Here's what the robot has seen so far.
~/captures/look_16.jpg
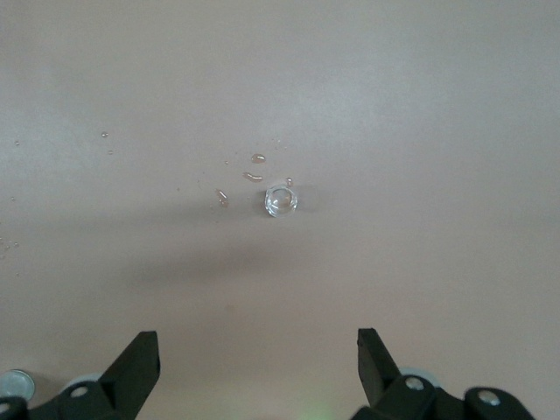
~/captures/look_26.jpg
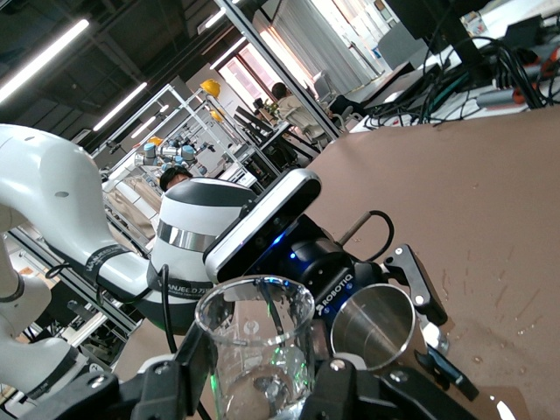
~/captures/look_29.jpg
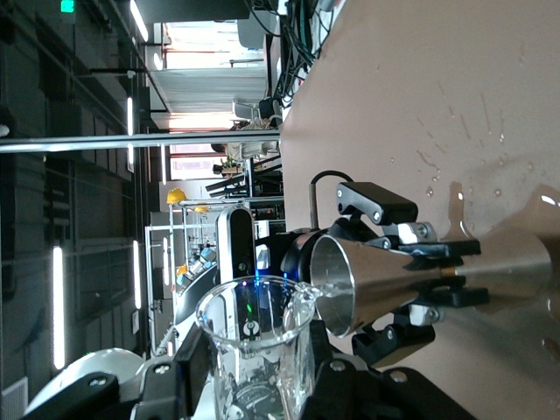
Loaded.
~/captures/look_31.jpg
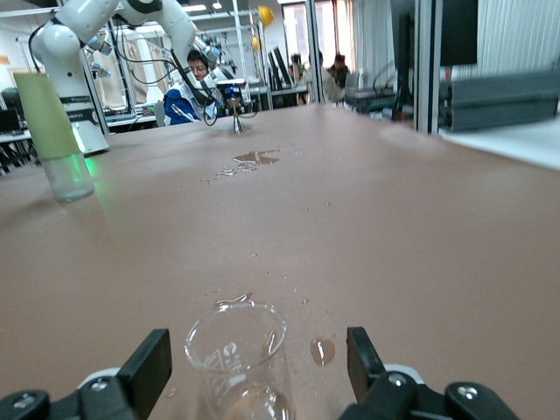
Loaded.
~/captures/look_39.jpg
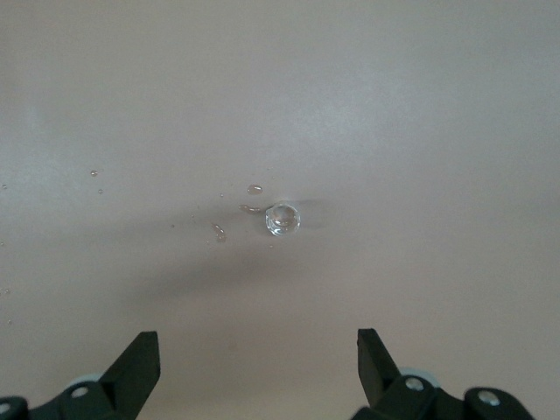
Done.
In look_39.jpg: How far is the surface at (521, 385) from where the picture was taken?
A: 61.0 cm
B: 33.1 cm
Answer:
A
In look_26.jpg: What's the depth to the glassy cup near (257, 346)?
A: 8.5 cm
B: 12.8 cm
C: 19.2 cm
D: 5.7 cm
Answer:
B
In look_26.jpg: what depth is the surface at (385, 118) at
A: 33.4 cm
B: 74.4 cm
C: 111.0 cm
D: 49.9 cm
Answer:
C
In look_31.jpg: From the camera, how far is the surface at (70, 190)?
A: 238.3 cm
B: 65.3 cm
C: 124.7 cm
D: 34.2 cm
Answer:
B
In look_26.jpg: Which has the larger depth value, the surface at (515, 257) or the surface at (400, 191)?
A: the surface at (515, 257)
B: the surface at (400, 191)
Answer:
B
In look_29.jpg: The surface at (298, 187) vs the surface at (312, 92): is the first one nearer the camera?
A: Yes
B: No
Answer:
B
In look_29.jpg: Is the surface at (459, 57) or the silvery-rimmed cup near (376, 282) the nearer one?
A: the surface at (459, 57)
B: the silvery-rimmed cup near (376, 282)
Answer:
B
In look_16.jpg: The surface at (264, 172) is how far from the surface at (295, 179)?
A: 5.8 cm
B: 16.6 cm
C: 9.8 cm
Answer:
A
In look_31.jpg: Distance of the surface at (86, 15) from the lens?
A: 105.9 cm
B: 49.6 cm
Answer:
A
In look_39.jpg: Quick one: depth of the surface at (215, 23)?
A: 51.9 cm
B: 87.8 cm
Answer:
A
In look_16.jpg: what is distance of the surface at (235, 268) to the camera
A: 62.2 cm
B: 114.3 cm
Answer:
A
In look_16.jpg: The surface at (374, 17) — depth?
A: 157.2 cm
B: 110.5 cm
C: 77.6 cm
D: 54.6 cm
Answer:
D
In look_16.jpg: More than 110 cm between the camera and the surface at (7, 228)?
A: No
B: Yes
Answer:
A
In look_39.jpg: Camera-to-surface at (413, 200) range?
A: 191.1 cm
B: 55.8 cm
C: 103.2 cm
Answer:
B
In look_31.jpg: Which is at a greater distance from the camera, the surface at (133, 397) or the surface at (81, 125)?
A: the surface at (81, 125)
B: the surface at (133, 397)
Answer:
A
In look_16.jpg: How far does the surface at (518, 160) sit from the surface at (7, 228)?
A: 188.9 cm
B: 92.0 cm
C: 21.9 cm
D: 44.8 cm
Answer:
B
